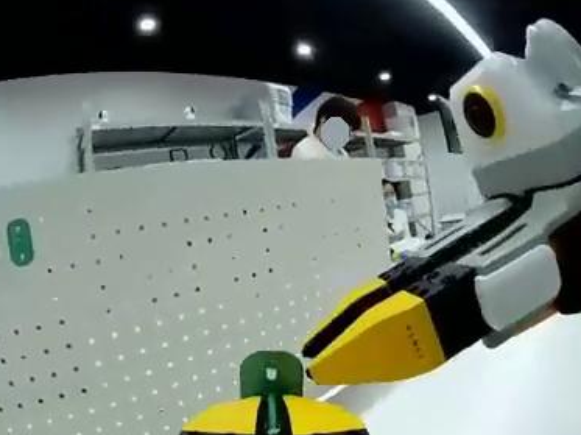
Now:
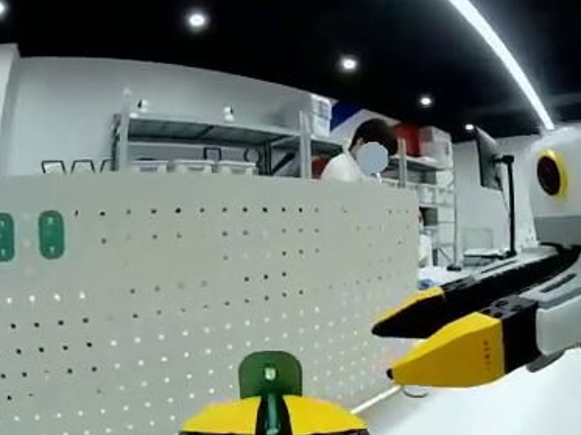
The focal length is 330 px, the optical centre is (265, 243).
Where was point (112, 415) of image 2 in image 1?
[102, 414]
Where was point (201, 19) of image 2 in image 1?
[152, 23]
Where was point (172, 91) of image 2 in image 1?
[131, 98]
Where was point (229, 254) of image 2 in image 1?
[193, 240]
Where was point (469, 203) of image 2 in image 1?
[441, 172]
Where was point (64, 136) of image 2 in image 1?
[30, 156]
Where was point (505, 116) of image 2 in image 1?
hidden
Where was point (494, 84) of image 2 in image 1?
[451, 51]
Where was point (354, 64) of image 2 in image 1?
[310, 49]
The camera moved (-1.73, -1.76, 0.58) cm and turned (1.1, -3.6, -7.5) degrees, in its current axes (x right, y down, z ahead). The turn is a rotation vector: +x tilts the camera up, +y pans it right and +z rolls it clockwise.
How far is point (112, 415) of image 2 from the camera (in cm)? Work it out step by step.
In image 1: (102, 414)
Lens distortion: too large to triangulate
Depth ~ 29.3 cm
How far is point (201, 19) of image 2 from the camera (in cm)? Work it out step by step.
In image 1: (152, 23)
Lens distortion: too large to triangulate
Depth ~ 217.6 cm
